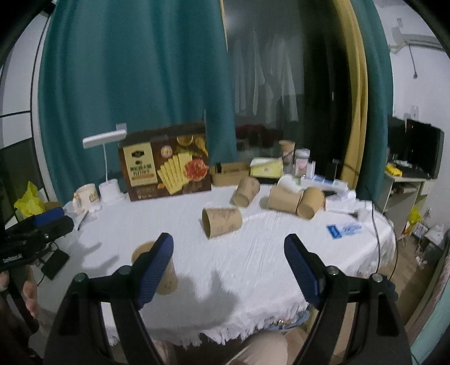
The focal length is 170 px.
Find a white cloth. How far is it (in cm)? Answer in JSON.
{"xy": [238, 285], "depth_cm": 27.8}
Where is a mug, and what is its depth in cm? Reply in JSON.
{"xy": [86, 199], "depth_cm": 51.8}
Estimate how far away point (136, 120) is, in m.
0.584
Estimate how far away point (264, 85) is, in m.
1.123
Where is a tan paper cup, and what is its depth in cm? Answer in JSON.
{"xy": [219, 222], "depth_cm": 38.3}
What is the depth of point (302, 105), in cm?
118.2
